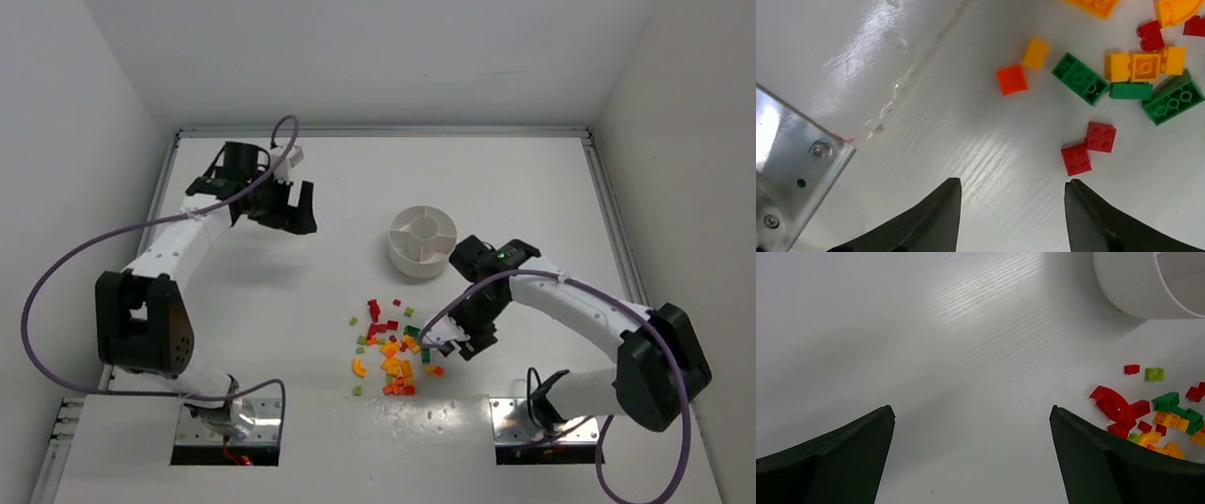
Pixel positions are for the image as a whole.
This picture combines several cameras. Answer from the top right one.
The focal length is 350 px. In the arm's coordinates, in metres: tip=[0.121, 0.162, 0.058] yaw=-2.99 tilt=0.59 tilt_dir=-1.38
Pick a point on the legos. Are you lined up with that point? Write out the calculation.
Legos: at (1131, 63)
Going straight down, the gripper lands at: (1016, 138)
Error right in the picture: about 0.068 m
Error up in the picture: about 0.048 m
Picture right, in the arm's axes = (cos(yaw), sin(yaw)) = (cos(-2.99), sin(-2.99)) = (-0.989, -0.151)
Picture up, in the arm's axes = (-sin(yaw), cos(yaw)) = (0.151, -0.989)
Move = error right * picture right + error up * picture up = 0.068 * (-0.989, -0.151) + 0.048 * (0.151, -0.989) = (-0.060, -0.058) m
New position = tip + move = (0.121, 0.162) + (-0.060, -0.058) = (0.061, 0.104) m
Distance to move = sqrt((-0.060)^2 + (-0.058)^2) = 0.083 m
Lined up (within 0.02 m)? 0.083 >= 0.02, so no
